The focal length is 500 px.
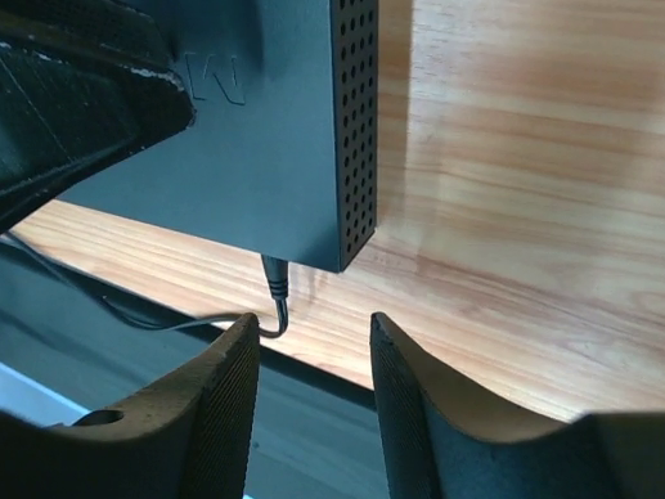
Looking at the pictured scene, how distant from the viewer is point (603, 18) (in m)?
0.101

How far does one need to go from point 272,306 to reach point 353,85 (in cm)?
10.4

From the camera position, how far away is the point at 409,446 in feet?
0.273

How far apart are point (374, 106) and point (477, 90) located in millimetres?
26

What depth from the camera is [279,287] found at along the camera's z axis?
16.4cm

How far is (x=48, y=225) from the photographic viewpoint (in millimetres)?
243

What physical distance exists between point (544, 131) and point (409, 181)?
37mm

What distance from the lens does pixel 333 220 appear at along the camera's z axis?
0.126 m

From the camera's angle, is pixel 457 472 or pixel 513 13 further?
pixel 513 13

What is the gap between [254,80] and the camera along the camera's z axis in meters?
0.115

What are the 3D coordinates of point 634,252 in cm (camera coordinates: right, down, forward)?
(7.3, 0.1, 12.1)

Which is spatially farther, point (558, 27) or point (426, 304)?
point (426, 304)

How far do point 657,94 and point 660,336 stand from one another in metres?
0.063

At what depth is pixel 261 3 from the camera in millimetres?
105

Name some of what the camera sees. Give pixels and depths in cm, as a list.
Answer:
- small power plug (275,279): 16.1 cm
- switch (353,98): 11.6 cm

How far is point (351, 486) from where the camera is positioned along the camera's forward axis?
22.9 cm

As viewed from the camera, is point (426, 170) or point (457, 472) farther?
point (426, 170)

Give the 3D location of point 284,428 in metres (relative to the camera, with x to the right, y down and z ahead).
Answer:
(-0.022, 0.085, 0.232)
